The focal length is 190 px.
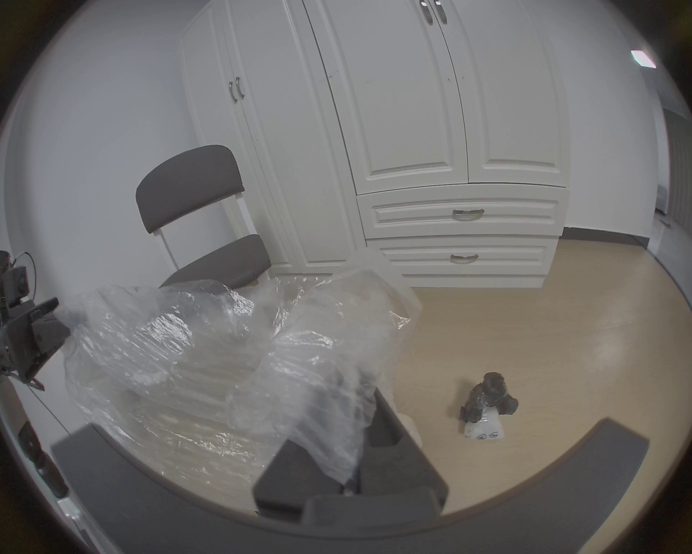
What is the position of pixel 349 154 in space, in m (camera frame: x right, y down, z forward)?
(0.009, -0.434, 0.588)

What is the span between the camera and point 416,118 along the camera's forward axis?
1.486 ft

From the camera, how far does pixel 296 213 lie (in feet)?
2.643

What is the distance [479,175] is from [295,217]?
2.462 ft

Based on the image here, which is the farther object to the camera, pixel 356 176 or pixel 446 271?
pixel 446 271

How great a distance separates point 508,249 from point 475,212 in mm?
213

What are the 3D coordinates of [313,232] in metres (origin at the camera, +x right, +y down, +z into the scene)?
(-0.155, -0.207, 0.842)

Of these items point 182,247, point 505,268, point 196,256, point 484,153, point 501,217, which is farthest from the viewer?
point 196,256

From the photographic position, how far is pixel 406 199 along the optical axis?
0.613m

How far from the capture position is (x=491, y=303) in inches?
25.19

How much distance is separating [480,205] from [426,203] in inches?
7.54

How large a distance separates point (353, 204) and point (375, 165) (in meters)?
0.172

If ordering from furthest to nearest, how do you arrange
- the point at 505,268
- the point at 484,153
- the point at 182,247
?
the point at 182,247
the point at 505,268
the point at 484,153

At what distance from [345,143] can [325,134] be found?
0.083 m

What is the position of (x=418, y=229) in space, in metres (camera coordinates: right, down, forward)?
(0.267, -0.179, 0.663)

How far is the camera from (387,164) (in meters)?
0.572

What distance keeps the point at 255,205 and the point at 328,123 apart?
0.534m

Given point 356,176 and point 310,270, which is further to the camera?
point 310,270

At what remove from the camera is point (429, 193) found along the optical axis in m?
0.572

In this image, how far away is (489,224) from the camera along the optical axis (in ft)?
1.793

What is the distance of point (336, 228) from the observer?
0.788 meters

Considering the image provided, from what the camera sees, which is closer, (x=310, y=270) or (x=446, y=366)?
(x=446, y=366)

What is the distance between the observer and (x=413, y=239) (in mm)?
700
